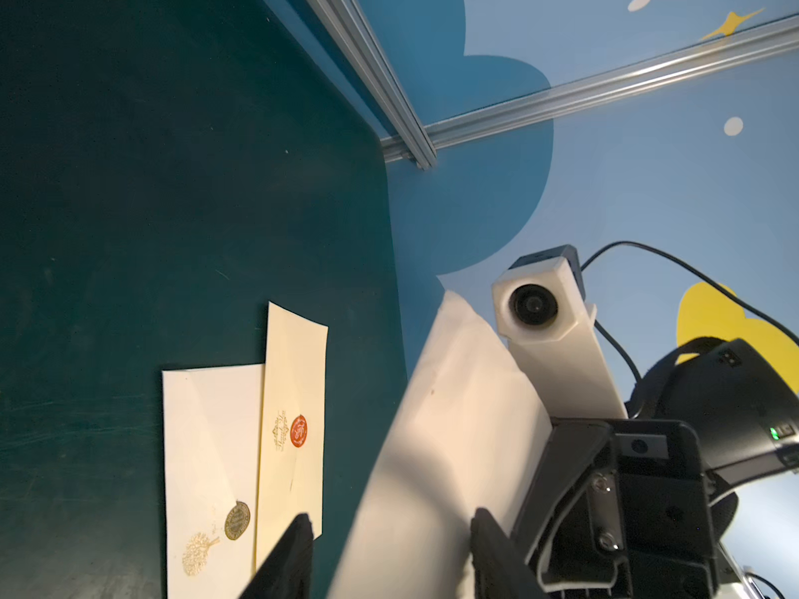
[request] Sliding the camera sideways to get the paper at (210, 398) out of the shot quickest, which way should it move, right or left?
[reply] right
[request] If the gripper slid straight sideways into the red seal at (297, 431), which side of the red seal at (297, 431), as the camera sees it, would take the hit, right or left?
[reply] right
